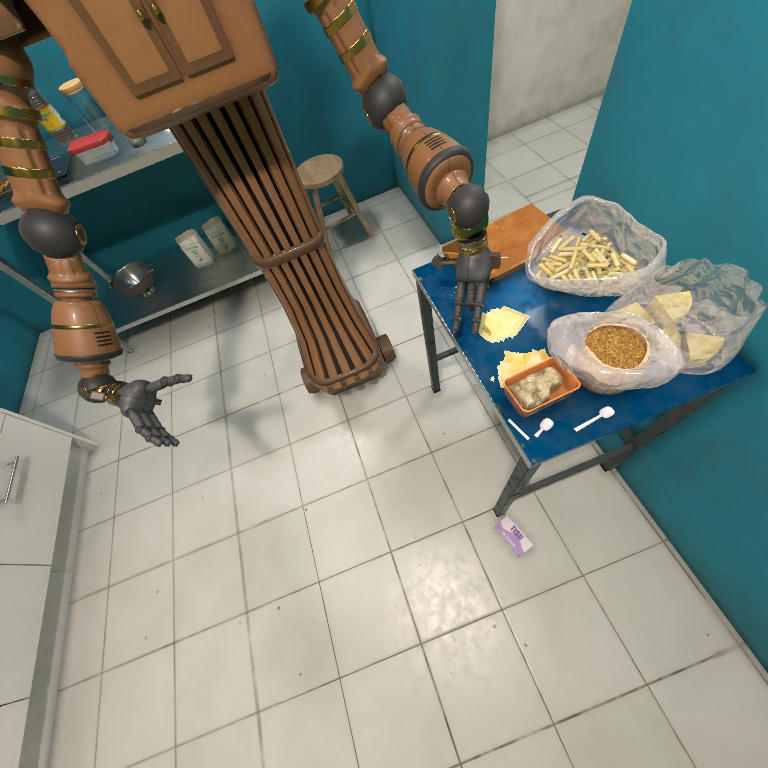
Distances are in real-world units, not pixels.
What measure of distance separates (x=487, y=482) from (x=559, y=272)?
84.8cm

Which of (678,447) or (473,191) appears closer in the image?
(473,191)

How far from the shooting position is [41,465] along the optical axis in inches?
59.38

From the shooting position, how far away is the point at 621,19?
7.124ft

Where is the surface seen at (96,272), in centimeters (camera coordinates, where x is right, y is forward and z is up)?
(-188.8, 223.2, 73.2)

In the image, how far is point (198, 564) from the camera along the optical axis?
143.0 centimetres

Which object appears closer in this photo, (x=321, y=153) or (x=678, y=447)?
(x=678, y=447)

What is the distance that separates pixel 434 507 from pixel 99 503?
162.6 centimetres

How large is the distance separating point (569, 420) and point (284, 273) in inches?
39.60

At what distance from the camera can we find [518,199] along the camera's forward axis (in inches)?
84.34

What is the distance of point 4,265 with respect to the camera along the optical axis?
5.042 feet

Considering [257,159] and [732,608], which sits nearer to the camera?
[257,159]

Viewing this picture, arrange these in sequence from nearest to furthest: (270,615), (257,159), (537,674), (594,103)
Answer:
(257,159) < (537,674) < (270,615) < (594,103)

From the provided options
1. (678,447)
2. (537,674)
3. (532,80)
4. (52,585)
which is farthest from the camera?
(532,80)

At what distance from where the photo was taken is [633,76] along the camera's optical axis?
2.242 feet

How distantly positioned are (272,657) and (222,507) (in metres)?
0.621

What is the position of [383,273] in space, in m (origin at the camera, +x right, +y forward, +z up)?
(-0.003, 2.055, 0.668)

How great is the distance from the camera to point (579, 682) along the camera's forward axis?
1.038 m

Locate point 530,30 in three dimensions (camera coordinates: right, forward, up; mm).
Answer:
(886, 2056, 2139)

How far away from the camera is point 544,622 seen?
1.123m

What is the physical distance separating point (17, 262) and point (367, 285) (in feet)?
6.901

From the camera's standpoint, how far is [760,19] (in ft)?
1.606

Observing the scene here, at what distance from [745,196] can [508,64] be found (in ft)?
7.636
